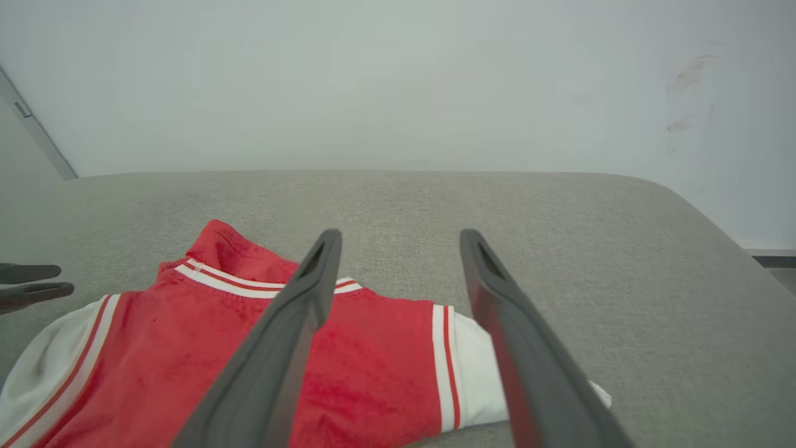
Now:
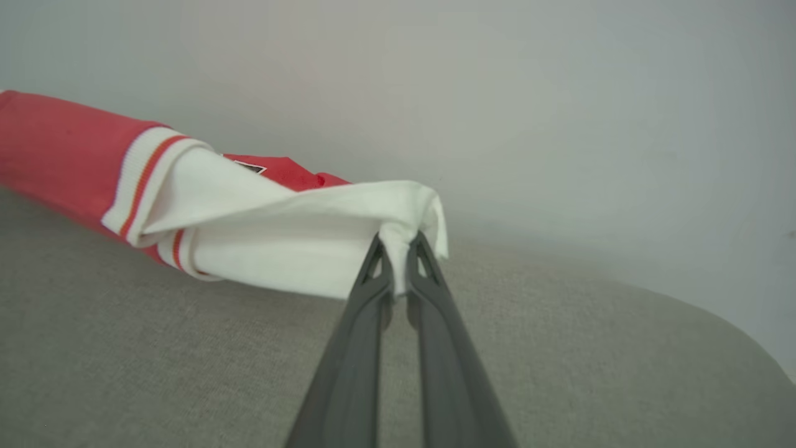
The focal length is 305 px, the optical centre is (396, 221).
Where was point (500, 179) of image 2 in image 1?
[502, 139]
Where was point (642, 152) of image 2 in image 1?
[586, 99]
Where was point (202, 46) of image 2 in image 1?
[302, 93]
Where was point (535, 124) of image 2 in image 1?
[515, 97]
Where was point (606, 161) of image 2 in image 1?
[566, 110]
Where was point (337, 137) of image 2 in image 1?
[391, 134]
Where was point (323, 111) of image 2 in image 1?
[380, 118]
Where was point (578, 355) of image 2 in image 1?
[568, 194]
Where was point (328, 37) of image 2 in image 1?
[381, 71]
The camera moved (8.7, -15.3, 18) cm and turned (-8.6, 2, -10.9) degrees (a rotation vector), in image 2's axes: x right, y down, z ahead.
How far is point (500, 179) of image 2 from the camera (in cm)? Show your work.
Match in image 1: (502, 139)
Lens distortion: small
Corrected for the turn = (502, 139) rotated by (8.6, -2, 10.9) degrees = (513, 111)
Shift in y = 111 − 179 = -68 px
Pixels from centre = 111 − 221 = -110 px
Depth = (focal length × move down − pixels from centre × move ahead) ÷ shift = (305 × (-15.3) − (-110) × 18) ÷ (-68) = (-4666.5 − (-1980)) ÷ (-68) = -2686.5 ÷ (-68) = 39.5 cm
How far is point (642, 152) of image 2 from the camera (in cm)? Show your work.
Match in image 1: (586, 99)
Lens distortion: small
Corrected for the turn = (586, 99) rotated by (8.6, -2, 10.9) degrees = (608, 86)
Shift in y = 86 − 152 = -66 px
Pixels from centre = 86 − 221 = -135 px
Depth = (focal length × move down − pixels from centre × move ahead) ÷ shift = (305 × (-15.3) − (-135) × 18) ÷ (-66) = (-4666.5 − (-2430)) ÷ (-66) = -2236.5 ÷ (-66) = 33.9 cm
